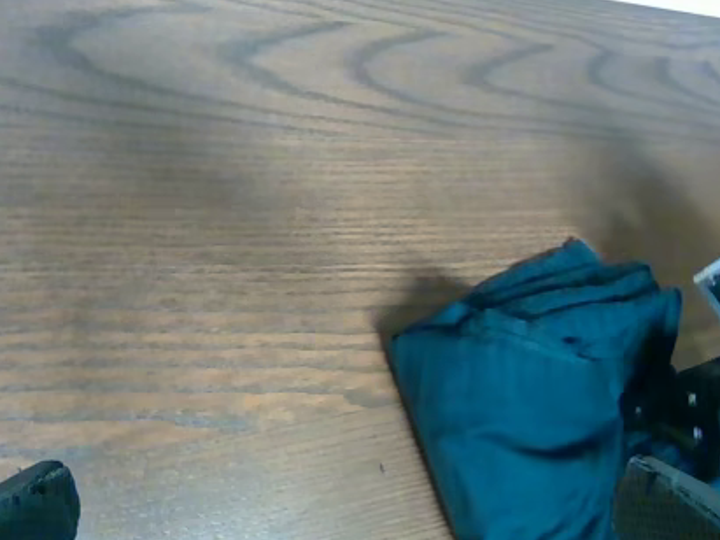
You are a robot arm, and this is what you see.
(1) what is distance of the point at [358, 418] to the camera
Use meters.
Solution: I'd say 0.347 meters.
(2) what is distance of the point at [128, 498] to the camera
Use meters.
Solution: I'd say 0.287 meters.
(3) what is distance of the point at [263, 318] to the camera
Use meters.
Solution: I'd say 0.344 meters.
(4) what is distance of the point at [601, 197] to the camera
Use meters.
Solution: I'd say 0.490 meters.
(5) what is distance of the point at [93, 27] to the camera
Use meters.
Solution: I'd say 0.362 meters.
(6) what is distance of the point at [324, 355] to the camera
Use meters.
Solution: I'd say 0.352 meters.
